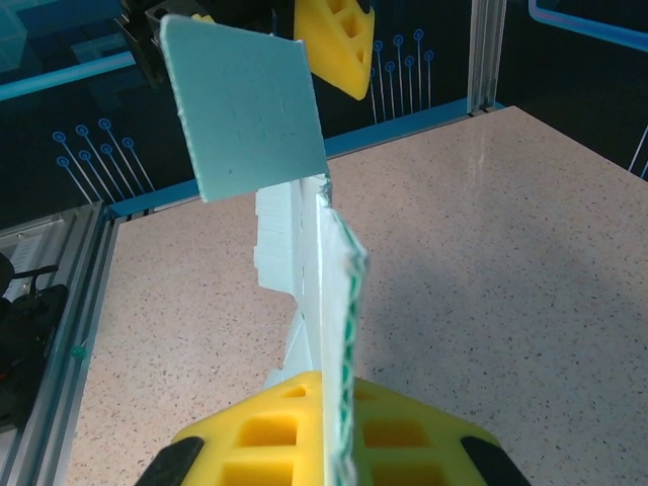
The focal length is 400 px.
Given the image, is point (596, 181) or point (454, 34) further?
point (454, 34)

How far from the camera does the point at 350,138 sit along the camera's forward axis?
2.436 feet

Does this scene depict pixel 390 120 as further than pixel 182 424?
Yes

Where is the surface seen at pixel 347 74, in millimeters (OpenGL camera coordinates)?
(11, 87, -200)

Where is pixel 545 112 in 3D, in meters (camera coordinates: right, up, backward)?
(0.354, 0.216, -0.632)

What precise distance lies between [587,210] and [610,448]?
28.7 cm

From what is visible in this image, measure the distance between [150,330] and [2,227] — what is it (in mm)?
447

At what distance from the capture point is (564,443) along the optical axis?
0.978 feet

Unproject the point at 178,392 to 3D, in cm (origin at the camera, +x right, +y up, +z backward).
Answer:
(-14.5, -14.4, -39.0)

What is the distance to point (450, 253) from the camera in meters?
0.463

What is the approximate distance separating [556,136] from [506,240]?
0.258 meters

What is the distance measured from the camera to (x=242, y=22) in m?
0.207

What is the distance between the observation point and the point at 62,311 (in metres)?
0.510

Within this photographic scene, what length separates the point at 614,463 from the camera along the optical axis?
28.4 centimetres

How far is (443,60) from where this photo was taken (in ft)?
2.333

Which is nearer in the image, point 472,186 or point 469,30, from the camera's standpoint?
point 472,186

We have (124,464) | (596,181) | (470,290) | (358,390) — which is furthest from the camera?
(596,181)

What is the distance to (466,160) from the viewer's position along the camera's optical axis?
59.8 centimetres

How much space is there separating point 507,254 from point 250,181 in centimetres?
41.7

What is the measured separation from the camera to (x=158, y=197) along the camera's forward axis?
2.313 ft

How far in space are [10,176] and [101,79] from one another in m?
0.229

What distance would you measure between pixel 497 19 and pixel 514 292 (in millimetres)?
506

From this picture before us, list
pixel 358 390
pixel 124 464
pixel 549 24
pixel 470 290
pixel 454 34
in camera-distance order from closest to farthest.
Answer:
1. pixel 358 390
2. pixel 124 464
3. pixel 470 290
4. pixel 549 24
5. pixel 454 34
